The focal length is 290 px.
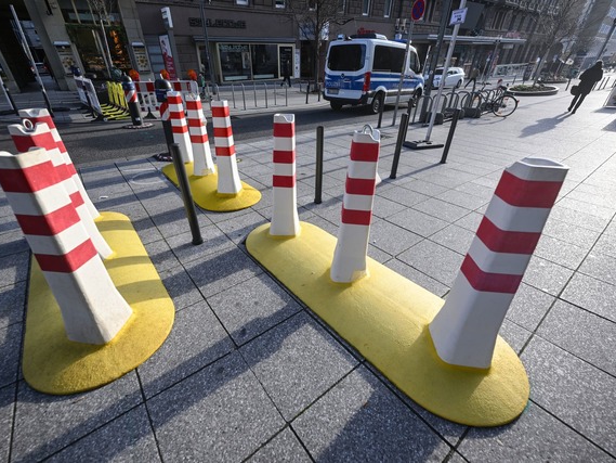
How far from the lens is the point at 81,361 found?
6.37 ft

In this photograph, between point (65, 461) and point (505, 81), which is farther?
point (505, 81)

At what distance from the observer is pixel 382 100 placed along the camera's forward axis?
13.1m

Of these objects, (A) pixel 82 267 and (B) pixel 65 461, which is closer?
(B) pixel 65 461

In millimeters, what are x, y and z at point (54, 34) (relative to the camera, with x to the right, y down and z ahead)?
(-16101, -12481, 17292)

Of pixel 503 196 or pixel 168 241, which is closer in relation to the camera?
pixel 503 196

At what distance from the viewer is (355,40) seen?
1196cm

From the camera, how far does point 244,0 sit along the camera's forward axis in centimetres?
2254

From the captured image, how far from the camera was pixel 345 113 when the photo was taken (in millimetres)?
13641

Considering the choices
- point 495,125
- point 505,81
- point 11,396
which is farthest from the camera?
point 505,81

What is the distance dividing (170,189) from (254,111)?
10180mm

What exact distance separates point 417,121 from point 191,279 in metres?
11.2

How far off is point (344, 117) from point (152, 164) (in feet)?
29.1

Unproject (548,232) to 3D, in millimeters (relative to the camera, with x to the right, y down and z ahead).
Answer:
(3126, 17, 3892)

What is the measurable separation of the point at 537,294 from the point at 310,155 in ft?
17.2

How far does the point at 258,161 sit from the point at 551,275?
553cm

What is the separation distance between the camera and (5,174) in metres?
1.55

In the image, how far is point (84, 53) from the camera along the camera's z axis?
60.8 feet

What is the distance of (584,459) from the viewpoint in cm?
165

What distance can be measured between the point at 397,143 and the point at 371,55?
8578 millimetres

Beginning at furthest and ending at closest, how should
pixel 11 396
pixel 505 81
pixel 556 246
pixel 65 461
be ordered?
pixel 505 81, pixel 556 246, pixel 11 396, pixel 65 461

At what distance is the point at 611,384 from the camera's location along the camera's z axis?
206 cm

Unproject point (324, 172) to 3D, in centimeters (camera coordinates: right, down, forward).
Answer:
(32, -120, 591)
